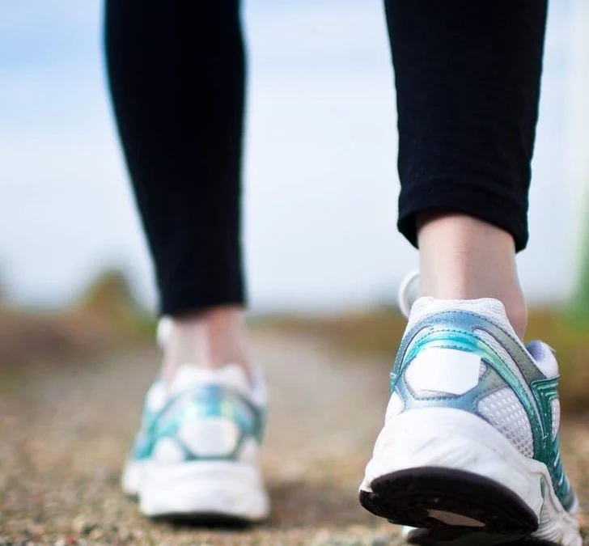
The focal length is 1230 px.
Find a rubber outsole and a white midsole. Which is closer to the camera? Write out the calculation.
Rubber outsole: pixel (447, 499), depth ≈ 54.6 cm
White midsole: pixel (197, 488), depth ≈ 76.5 cm
Comparison: 54.6 < 76.5
Closer: rubber outsole
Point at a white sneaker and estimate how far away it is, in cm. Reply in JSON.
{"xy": [201, 448], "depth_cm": 78.3}
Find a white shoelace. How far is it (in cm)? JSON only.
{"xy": [406, 292], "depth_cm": 64.0}
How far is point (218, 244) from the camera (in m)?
0.823
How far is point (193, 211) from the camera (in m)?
0.815
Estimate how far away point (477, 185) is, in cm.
57.8
